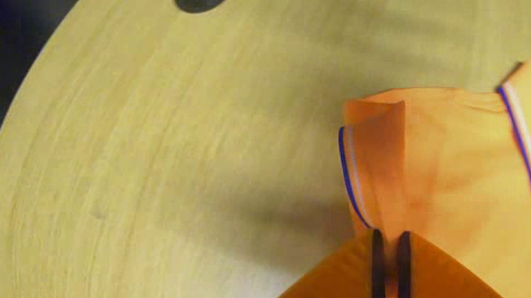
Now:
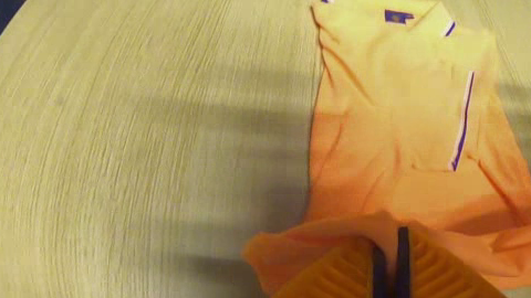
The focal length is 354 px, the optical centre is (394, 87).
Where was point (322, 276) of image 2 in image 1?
on the gripper
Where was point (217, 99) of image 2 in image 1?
hidden
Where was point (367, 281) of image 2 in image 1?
on the gripper
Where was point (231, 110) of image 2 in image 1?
out of view
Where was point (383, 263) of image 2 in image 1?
on the gripper
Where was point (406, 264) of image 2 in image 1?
on the gripper
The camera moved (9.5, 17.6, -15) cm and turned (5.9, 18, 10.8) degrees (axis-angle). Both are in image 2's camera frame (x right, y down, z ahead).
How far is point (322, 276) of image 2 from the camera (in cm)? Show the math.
In image 1: it moves with the camera, so can't triangulate
Depth by eye ≈ 10.0 cm
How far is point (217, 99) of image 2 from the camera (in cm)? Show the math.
In image 1: hidden, so can't triangulate
Depth by eye ≈ 27.0 cm
